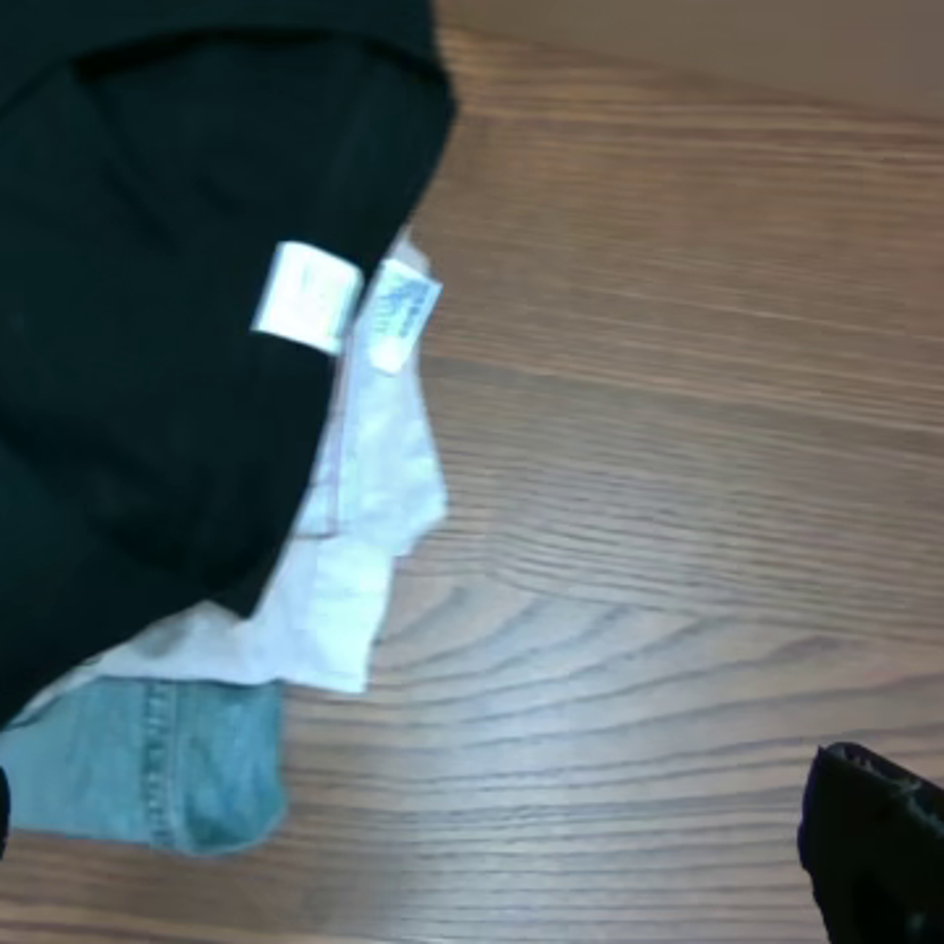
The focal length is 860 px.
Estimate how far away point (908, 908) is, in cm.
7.7
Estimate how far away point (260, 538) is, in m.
0.234
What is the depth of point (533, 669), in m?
0.311
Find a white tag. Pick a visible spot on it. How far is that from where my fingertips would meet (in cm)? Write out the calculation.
Where the fingertips would meet: at (395, 776), depth ≈ 9.5 cm
White tag: at (310, 292), depth ≈ 23.2 cm
Ahead = object depth - fingertip depth = 23.2 - 9.5 = 13.7 cm
Right of the fingertips ≈ -2.4 cm
Down from the fingertips ≈ -8.3 cm
Distance = √(ahead² + right² + down²) = √(13.7² + (-2.4)² + (-8.3)²) = 16.2 cm
